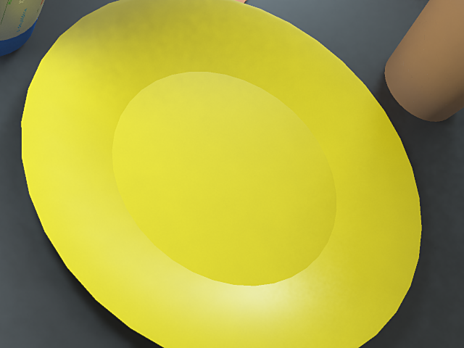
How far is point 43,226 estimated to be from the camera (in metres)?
0.425

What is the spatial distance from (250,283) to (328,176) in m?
0.092

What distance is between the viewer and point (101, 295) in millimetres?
420

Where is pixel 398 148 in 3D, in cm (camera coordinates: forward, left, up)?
(54.5, -10.1, 1.5)

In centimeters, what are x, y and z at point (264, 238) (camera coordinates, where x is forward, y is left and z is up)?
(48.7, -1.8, -3.5)

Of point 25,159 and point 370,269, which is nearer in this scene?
point 25,159

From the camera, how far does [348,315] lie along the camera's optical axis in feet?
1.553

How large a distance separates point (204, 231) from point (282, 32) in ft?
0.496

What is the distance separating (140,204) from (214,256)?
0.156ft

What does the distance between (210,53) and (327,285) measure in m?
0.154

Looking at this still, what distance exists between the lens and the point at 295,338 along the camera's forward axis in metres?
0.454

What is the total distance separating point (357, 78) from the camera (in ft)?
1.840

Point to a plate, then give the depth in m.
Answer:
(220,177), 0.494 m

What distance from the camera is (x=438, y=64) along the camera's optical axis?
546 mm

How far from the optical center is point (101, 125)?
0.476 m

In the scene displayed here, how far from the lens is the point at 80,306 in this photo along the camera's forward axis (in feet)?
1.408

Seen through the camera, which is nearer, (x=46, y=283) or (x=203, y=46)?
(x=46, y=283)

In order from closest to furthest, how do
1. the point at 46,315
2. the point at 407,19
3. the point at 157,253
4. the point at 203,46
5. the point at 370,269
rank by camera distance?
the point at 46,315 → the point at 157,253 → the point at 370,269 → the point at 203,46 → the point at 407,19
